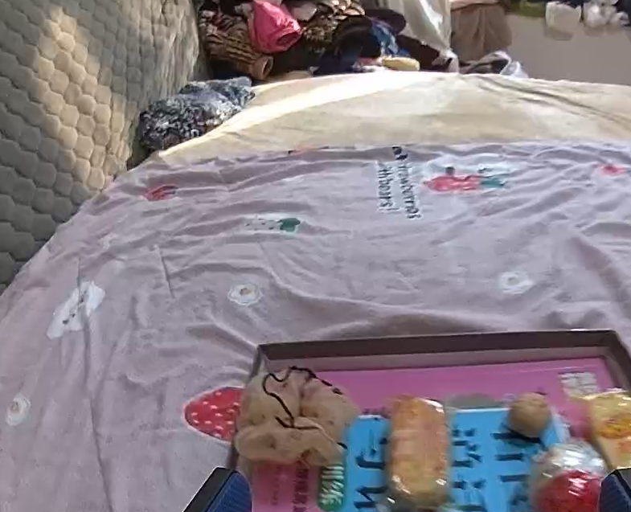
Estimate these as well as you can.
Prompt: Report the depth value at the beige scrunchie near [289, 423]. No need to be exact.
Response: 12 inches

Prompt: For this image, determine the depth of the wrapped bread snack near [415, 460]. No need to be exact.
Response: 12 inches

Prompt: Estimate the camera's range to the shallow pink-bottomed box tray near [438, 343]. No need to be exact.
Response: 15 inches

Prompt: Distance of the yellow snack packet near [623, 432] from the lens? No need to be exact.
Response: 11 inches

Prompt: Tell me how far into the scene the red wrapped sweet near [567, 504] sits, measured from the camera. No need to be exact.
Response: 9 inches

